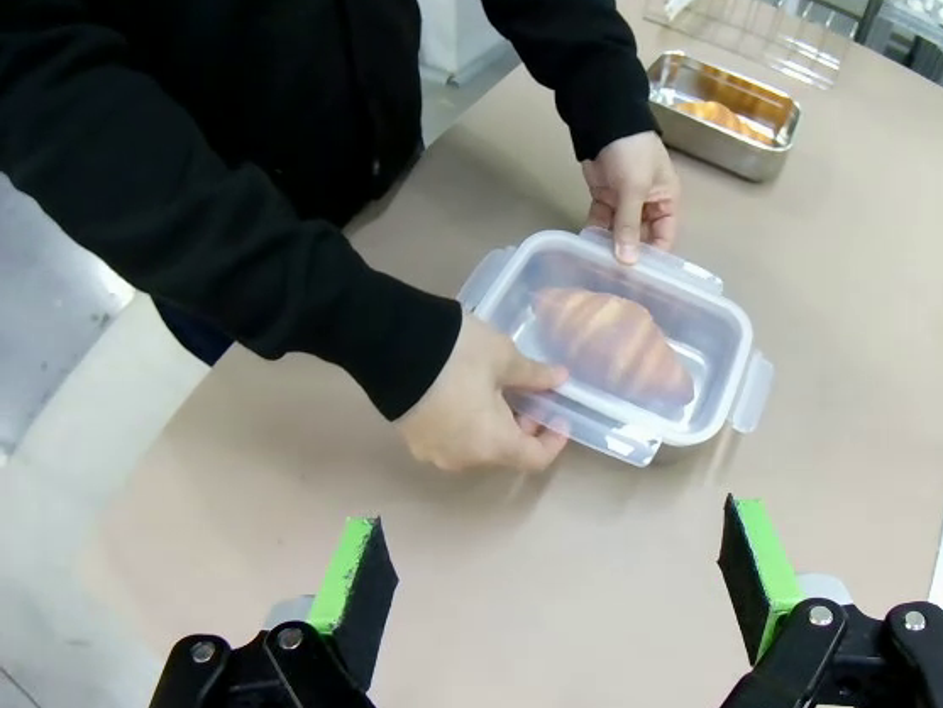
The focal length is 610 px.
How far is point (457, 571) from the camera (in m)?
0.390
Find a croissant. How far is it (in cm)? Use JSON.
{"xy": [603, 337], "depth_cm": 45.1}
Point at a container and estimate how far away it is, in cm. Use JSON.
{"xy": [683, 80], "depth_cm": 68.8}
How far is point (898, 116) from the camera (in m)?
0.756
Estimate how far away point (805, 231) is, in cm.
59.5
